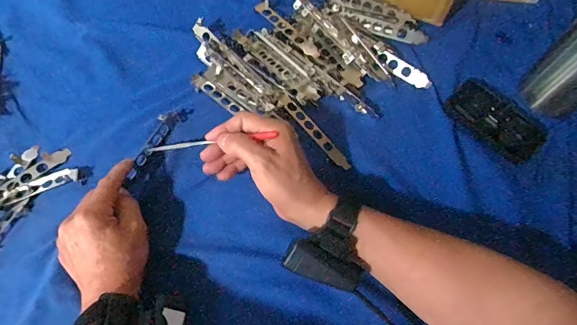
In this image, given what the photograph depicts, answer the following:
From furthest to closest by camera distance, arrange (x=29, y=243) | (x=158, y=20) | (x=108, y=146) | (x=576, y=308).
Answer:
(x=158, y=20)
(x=108, y=146)
(x=29, y=243)
(x=576, y=308)

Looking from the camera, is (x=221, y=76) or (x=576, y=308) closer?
(x=576, y=308)

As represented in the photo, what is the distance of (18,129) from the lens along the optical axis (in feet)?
1.576

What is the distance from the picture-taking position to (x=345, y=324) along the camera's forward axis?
388 mm

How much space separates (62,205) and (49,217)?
0.059 ft

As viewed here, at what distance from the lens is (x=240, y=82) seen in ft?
1.583

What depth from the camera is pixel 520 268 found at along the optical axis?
1.090 feet

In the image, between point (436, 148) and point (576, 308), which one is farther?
point (436, 148)

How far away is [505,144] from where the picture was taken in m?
0.452

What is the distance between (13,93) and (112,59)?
0.131 meters

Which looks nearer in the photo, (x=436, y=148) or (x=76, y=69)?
(x=436, y=148)

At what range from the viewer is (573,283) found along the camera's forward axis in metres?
0.397

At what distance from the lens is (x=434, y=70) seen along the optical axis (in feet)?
1.641

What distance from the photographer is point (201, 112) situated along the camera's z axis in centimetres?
48.3

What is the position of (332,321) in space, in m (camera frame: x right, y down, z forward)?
(0.045, 0.162, 0.392)

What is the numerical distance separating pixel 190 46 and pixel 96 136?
0.166 metres

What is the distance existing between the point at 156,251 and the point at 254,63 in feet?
0.842

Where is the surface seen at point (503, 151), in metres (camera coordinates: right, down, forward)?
(0.252, -0.013, 0.451)

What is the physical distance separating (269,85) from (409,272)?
0.883ft

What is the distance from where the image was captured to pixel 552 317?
302 millimetres

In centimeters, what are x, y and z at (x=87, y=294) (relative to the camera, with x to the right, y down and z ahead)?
(-18.5, 12.2, 35.5)

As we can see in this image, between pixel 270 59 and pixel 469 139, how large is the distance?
26.7cm

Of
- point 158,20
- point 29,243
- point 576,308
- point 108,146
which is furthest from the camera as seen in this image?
point 158,20
